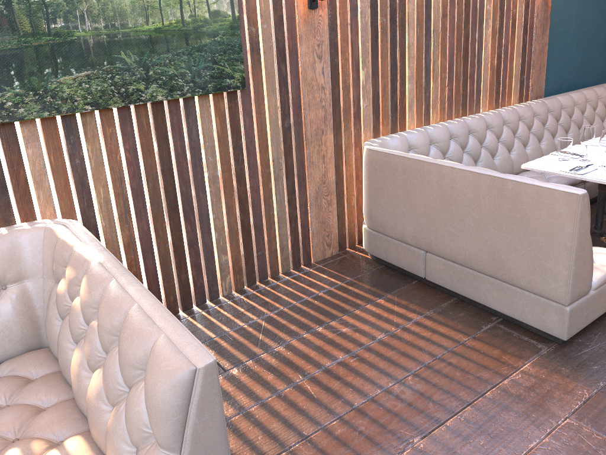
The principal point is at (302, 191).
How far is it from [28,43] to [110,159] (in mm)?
701

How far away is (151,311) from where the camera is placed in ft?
5.56

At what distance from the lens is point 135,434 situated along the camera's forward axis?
1.55 m

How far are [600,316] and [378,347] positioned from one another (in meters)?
1.31

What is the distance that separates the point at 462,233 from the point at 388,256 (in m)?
0.72

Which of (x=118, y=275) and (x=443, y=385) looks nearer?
(x=118, y=275)

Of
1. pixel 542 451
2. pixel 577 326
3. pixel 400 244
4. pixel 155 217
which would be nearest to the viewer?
pixel 542 451

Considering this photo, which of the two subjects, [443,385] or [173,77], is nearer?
[443,385]

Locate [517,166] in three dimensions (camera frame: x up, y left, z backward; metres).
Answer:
(0.23, -1.92, -4.69)

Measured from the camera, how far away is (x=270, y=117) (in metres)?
3.43

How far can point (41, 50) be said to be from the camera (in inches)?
98.7

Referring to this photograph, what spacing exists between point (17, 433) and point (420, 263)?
241cm

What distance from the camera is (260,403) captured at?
2510mm

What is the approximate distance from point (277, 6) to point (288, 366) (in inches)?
84.6

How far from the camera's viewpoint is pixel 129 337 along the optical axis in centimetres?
163

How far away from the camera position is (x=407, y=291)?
3423mm

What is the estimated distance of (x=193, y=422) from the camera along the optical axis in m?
1.43

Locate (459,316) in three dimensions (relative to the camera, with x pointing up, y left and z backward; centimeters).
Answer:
(-74, -93, -310)

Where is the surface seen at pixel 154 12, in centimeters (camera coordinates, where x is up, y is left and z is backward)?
(95, 79, -278)

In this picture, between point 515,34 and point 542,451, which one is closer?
point 542,451

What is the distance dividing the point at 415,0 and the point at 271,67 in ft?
4.60

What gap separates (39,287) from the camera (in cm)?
253

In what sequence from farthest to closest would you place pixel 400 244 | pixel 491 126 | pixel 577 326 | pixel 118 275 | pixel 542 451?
pixel 491 126, pixel 400 244, pixel 577 326, pixel 542 451, pixel 118 275
